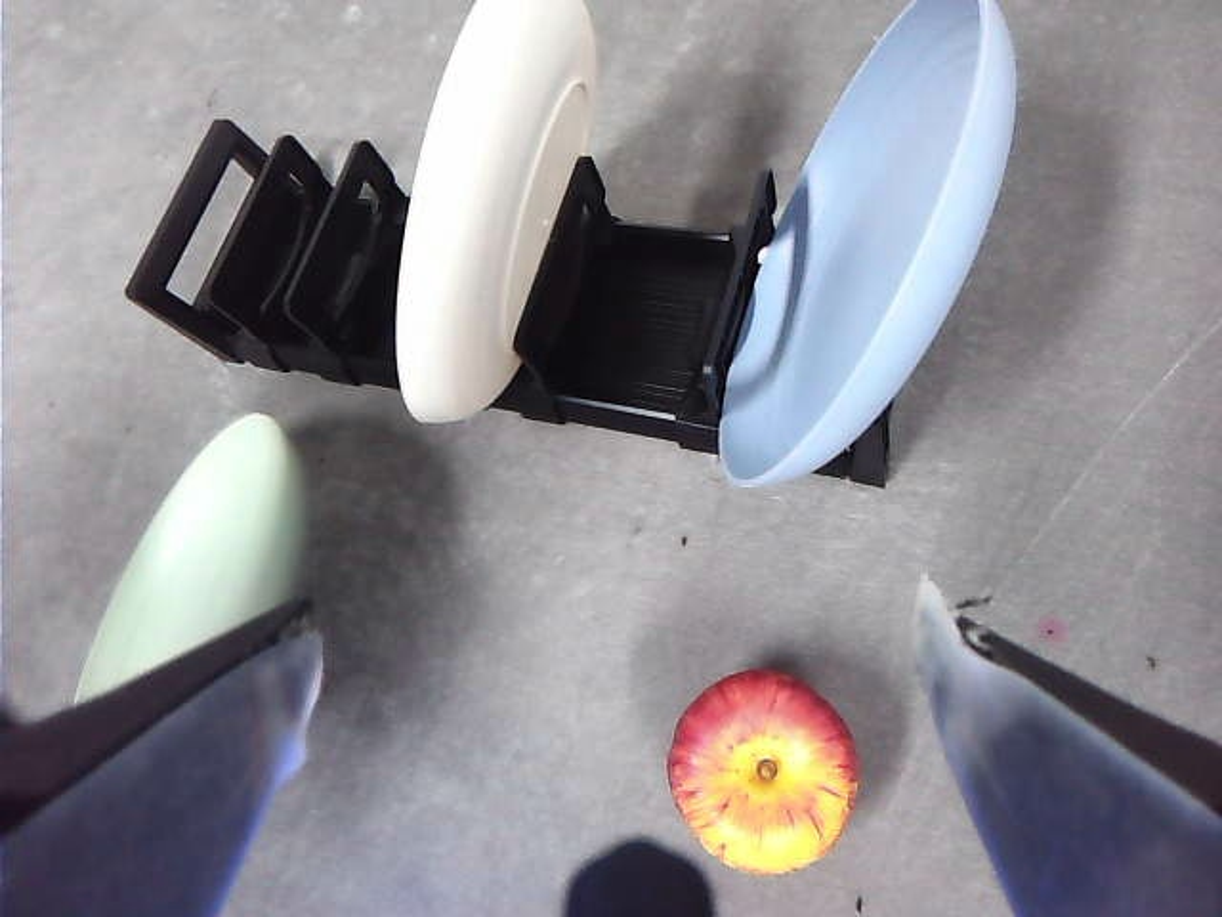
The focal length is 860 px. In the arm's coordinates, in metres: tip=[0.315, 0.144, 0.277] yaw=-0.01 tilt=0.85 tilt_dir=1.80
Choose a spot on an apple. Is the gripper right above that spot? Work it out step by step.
Apple: at (764, 770)
Spot straight below the gripper: (765, 763)
Offset right in the picture ≈ -0.001 m
Offset up in the picture ≈ -0.002 m
Picture right, in the arm's axes = (cos(yaw), sin(yaw)) = (cos(-0.01), sin(-0.01)) = (1.000, -0.010)
Picture up, in the arm's axes = (-sin(yaw), cos(yaw)) = (0.010, 1.000)
Move = offset right · picture right + offset up · picture up = -0.001 · (1.000, -0.010) + (-0.002) · (0.010, 1.000) = (-0.001, -0.002) m
New position = tip + move = (0.315, 0.144) + (-0.001, -0.002) = (0.314, 0.142) m
Distance to move = √((-0.001)² + (-0.002)²) = 0.002 m
Lined up (within 0.02 m)? 0.002 < 0.02, so yes
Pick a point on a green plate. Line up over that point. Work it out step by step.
Green plate: at (201, 554)
Spot straight below the gripper: (765, 763)
Offset right in the picture ≈ -0.256 m
Offset up in the picture ≈ 0.097 m
Picture right, in the arm's axes = (cos(yaw), sin(yaw)) = (cos(-0.01), sin(-0.01)) = (1.000, -0.010)
Picture up, in the arm's axes = (-sin(yaw), cos(yaw)) = (0.010, 1.000)
Move = offset right · picture right + offset up · picture up = -0.256 · (1.000, -0.010) + 0.097 · (0.010, 1.000) = (-0.255, 0.100) m
New position = tip + move = (0.315, 0.144) + (-0.255, 0.100) = (0.060, 0.244) m
Distance to move = √((-0.255)² + 0.100²) = 0.274 m
Lined up before moving (within 0.02 m)? 0.274 ≥ 0.02, so no
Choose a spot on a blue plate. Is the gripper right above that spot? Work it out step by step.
Blue plate: at (869, 251)
Spot straight below the gripper: (765, 763)
Offset right in the picture ≈ 0.058 m
Offset up in the picture ≈ 0.199 m
Picture right, in the arm's axes = (cos(yaw), sin(yaw)) = (cos(-0.01), sin(-0.01)) = (1.000, -0.010)
Picture up, in the arm's axes = (-sin(yaw), cos(yaw)) = (0.010, 1.000)
Move = offset right · picture right + offset up · picture up = 0.058 · (1.000, -0.010) + 0.199 · (0.010, 1.000) = (0.060, 0.198) m
New position = tip + move = (0.315, 0.144) + (0.060, 0.198) = (0.375, 0.342) m
Distance to move = √(0.060² + 0.198²) = 0.207 m
Lined up (within 0.02 m)? 0.207 ≥ 0.02, so no
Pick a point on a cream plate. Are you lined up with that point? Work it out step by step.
Cream plate: at (493, 201)
Spot straight below the gripper: (765, 763)
Offset right in the picture ≈ -0.070 m
Offset up in the picture ≈ 0.172 m
Picture right, in the arm's axes = (cos(yaw), sin(yaw)) = (cos(-0.01), sin(-0.01)) = (1.000, -0.010)
Picture up, in the arm's axes = (-sin(yaw), cos(yaw)) = (0.010, 1.000)
Move = offset right · picture right + offset up · picture up = -0.070 · (1.000, -0.010) + 0.172 · (0.010, 1.000) = (-0.068, 0.173) m
New position = tip + move = (0.315, 0.144) + (-0.068, 0.173) = (0.247, 0.317) m
Distance to move = √((-0.068)² + 0.173²) = 0.186 m
Lined up (within 0.02 m)? 0.186 ≥ 0.02, so no
